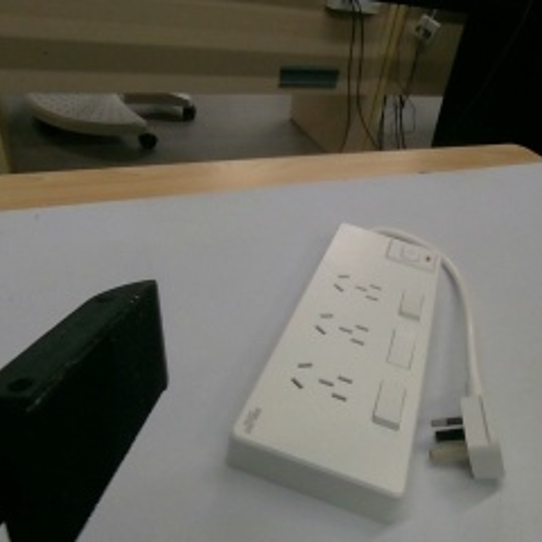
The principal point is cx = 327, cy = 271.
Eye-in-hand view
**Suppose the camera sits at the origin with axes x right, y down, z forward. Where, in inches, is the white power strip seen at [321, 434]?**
(-0.1, 3.1, 9.3)

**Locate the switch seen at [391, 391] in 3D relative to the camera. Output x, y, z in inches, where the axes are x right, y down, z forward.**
(1.3, 2.6, 10.4)

